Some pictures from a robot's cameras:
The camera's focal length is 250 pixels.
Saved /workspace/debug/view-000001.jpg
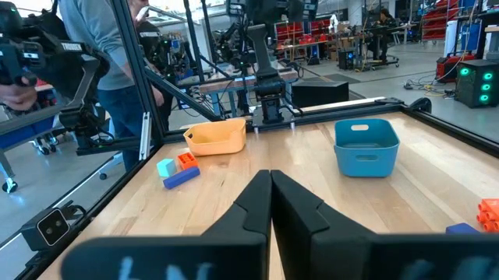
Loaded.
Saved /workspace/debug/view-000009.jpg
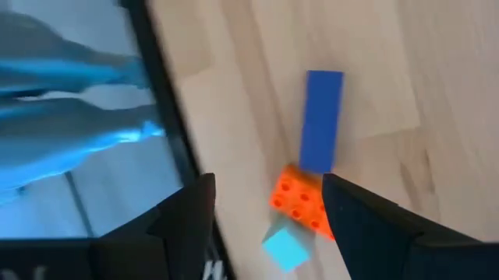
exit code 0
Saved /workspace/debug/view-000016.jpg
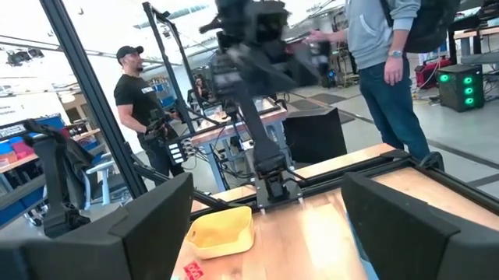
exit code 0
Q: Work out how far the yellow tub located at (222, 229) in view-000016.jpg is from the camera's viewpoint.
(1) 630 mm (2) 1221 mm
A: (1)
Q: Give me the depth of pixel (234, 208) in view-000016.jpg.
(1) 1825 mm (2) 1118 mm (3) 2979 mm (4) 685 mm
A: (4)
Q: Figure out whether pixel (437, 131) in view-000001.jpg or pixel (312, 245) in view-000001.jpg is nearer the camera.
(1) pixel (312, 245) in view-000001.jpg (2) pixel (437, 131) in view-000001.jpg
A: (1)
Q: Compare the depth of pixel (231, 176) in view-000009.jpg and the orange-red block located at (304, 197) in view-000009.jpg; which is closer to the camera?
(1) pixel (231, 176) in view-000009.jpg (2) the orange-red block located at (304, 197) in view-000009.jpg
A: (2)
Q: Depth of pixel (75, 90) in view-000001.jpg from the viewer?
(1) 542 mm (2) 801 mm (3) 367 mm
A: (2)
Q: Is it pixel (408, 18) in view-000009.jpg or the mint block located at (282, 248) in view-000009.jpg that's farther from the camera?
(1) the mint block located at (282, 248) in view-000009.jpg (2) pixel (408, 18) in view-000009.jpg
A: (1)
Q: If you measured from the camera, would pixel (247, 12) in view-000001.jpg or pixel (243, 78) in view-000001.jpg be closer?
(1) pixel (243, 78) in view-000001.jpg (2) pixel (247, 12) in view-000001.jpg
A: (2)
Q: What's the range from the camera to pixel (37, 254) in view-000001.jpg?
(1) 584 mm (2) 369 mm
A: (2)
